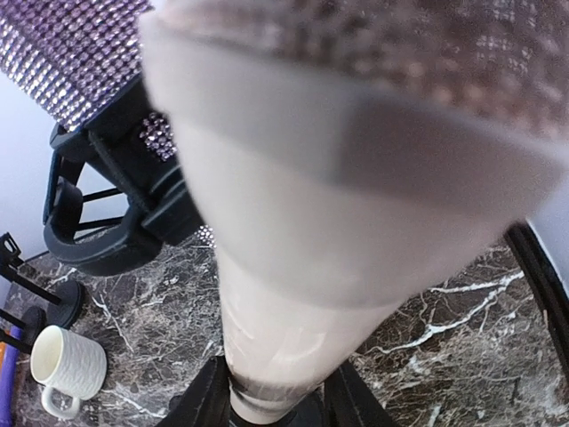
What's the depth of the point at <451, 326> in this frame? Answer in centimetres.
About 26.3cm.
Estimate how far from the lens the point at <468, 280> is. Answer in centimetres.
About 28.2cm.
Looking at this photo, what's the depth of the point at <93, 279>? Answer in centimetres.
About 50.3cm.
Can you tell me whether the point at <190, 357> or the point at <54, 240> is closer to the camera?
The point at <54, 240>.
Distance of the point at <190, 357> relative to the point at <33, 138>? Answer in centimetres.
About 48.7cm.
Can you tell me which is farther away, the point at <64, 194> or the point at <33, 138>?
The point at <33, 138>.
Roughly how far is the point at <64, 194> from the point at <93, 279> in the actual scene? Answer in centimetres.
About 52.3cm.
